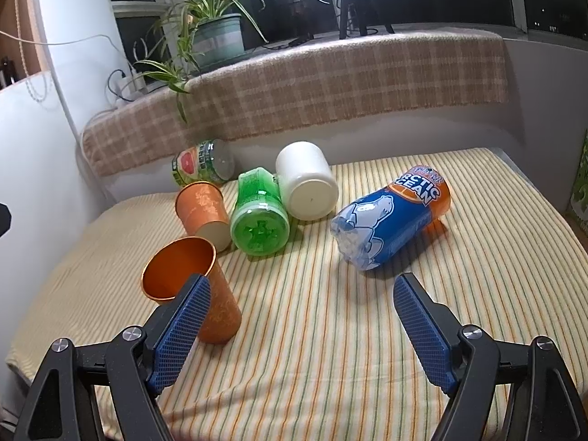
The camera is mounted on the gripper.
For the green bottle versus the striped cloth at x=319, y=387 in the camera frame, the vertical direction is up.
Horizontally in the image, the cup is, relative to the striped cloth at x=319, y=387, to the left.
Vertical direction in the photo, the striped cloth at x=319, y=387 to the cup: up.
